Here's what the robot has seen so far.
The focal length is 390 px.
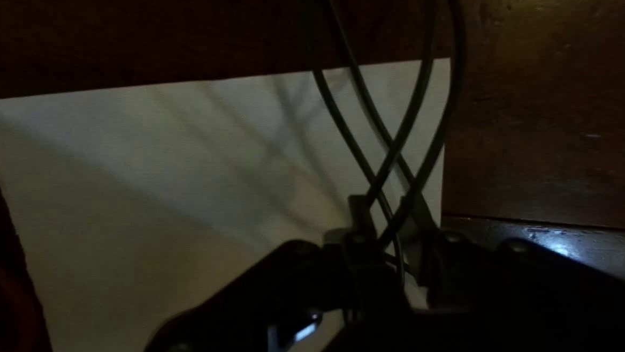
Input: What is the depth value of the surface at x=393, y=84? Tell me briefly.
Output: Looks like 215 mm.
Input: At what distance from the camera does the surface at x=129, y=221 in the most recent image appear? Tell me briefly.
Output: 243 mm, roughly.
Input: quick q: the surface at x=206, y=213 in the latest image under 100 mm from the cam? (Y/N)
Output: N.
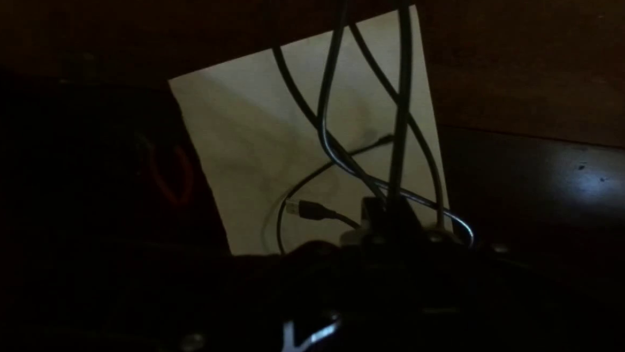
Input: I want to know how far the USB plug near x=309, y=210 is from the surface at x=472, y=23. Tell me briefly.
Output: Straight line: 267 mm.
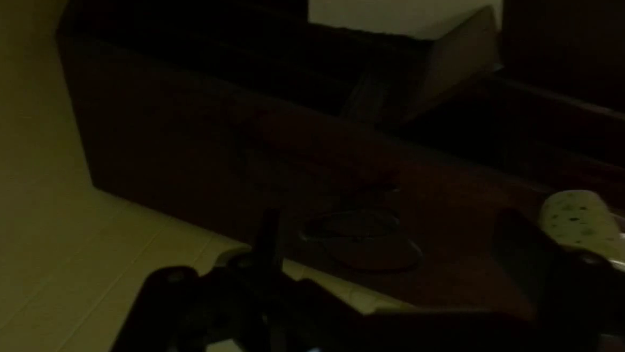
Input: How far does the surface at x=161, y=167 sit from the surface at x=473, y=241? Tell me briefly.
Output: Roughly 451 mm.
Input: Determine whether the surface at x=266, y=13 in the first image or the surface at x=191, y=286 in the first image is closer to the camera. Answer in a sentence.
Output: The surface at x=266, y=13 in the first image is closer to the camera.
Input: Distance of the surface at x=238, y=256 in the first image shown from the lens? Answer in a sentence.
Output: It's about 260 mm away.
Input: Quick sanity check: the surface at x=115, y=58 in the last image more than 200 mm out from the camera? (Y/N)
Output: Y.
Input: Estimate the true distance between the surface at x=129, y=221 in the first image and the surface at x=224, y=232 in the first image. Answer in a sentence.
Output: That's roughly 58 mm.
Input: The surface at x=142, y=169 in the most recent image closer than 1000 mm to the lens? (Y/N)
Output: Y.
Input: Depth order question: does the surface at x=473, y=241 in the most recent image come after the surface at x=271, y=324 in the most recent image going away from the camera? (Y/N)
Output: Y.
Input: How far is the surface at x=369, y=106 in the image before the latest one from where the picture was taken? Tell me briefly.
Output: Depth: 402 mm.
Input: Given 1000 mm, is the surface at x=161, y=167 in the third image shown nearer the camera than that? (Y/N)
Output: Y.
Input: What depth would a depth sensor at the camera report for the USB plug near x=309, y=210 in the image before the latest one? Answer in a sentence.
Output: That's 482 mm.
